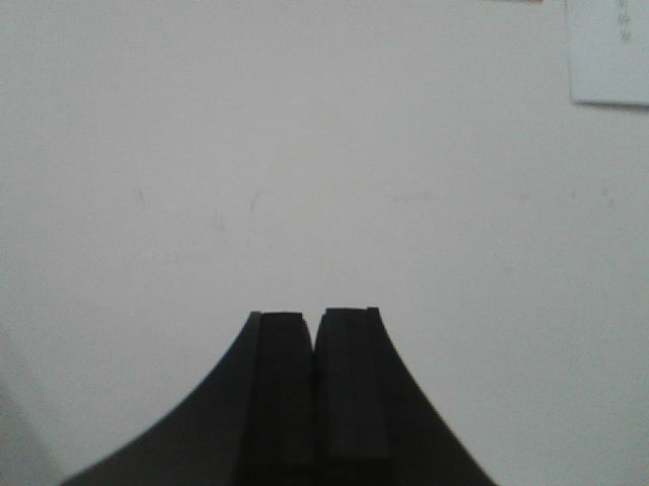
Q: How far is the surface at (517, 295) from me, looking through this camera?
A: 79.1 cm
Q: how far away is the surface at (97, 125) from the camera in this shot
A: 74.2 cm
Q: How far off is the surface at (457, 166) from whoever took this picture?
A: 79.7 cm
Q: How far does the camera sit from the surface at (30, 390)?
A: 71.6 cm
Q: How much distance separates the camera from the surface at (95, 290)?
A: 73.6 cm
